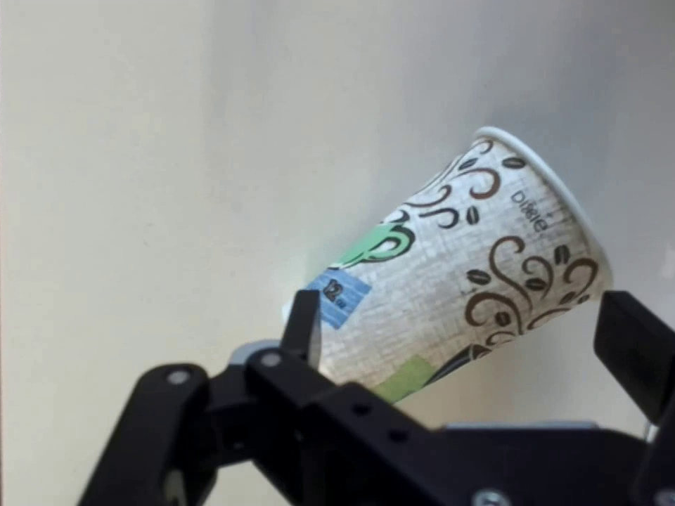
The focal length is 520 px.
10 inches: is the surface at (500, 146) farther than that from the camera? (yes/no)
No.

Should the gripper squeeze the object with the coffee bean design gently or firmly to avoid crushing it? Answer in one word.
Gently

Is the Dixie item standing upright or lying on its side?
It is lying on its side.

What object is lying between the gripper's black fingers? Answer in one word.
Cup

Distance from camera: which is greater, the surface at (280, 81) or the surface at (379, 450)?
The surface at (280, 81).

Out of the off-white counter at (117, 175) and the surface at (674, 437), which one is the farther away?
The off-white counter at (117, 175).

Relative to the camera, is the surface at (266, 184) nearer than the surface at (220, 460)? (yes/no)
No.

